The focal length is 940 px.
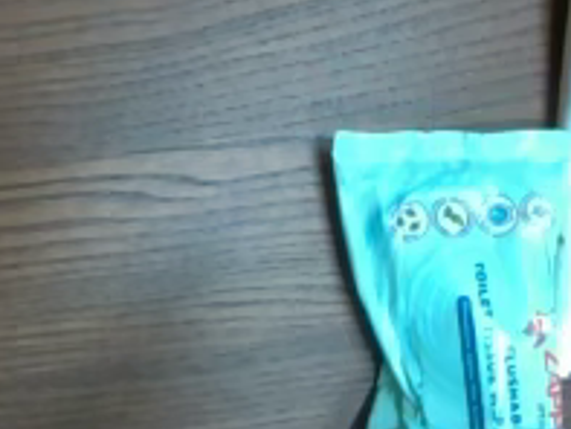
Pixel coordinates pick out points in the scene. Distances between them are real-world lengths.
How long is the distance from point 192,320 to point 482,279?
3.98 inches

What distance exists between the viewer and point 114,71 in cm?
33.0

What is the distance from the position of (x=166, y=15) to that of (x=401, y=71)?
0.290ft

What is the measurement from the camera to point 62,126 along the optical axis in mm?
326

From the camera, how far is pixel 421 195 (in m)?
0.330

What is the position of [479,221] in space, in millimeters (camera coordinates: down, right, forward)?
(2, 65, 329)

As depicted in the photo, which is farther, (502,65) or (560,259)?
(502,65)

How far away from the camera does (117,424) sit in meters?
0.329

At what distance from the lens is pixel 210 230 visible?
1.102ft

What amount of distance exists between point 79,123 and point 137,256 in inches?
2.02

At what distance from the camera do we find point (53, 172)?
1.066 ft

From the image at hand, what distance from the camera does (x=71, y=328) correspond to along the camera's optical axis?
0.326m

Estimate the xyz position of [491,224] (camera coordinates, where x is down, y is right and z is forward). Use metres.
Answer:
(0.003, 0.069, 0.329)

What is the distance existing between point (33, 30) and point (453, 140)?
0.152 metres

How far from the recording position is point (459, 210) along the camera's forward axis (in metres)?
0.329

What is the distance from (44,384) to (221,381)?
0.062 m

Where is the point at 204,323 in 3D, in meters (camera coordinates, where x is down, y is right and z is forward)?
(0.039, -0.030, 0.335)

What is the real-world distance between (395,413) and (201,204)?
10.0 centimetres

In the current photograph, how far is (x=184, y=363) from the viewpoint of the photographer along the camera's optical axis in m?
0.334
